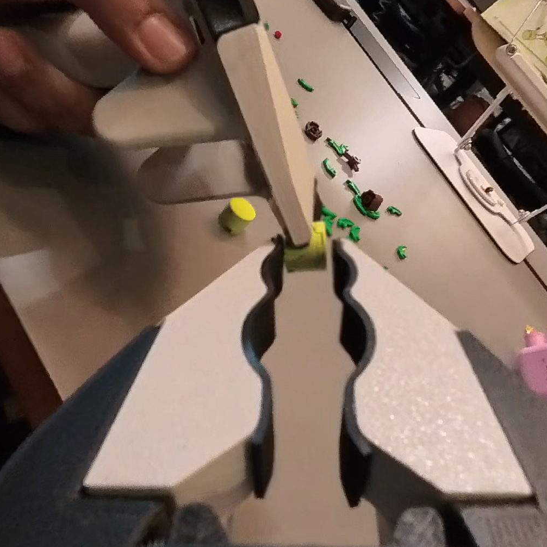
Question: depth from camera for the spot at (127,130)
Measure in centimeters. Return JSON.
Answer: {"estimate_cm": 13.7}

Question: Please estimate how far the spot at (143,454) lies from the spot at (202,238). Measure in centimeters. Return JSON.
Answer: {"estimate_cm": 16.5}

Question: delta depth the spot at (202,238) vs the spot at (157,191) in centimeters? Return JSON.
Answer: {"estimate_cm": 5.5}

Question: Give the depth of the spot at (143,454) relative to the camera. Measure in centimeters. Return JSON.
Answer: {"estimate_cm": 7.0}

